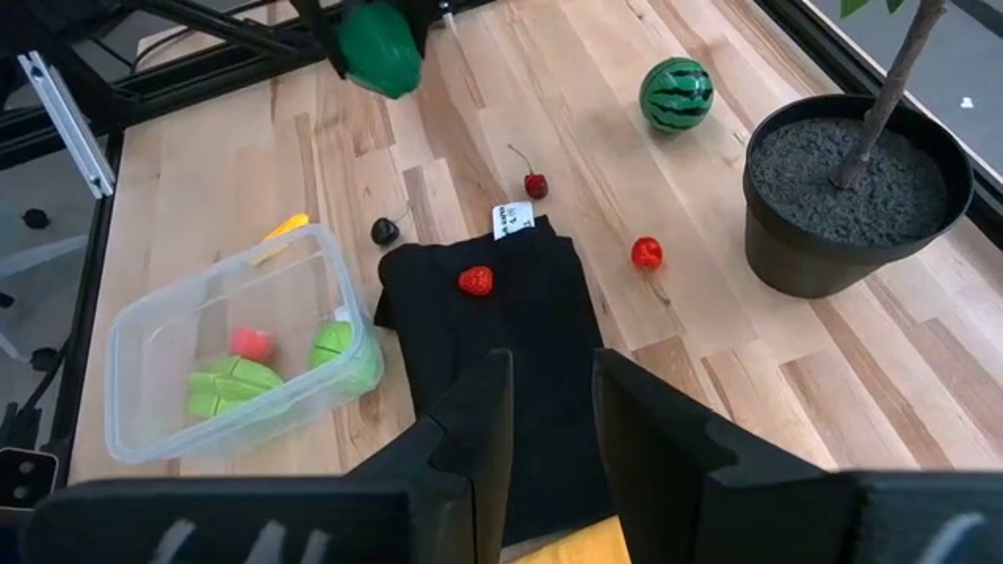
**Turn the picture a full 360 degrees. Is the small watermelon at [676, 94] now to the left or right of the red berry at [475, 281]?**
Right.

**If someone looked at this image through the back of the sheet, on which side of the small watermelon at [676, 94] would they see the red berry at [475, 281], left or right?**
Right.

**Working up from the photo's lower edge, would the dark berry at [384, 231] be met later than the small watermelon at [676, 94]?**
No.

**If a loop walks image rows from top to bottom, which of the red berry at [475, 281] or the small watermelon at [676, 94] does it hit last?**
The red berry.

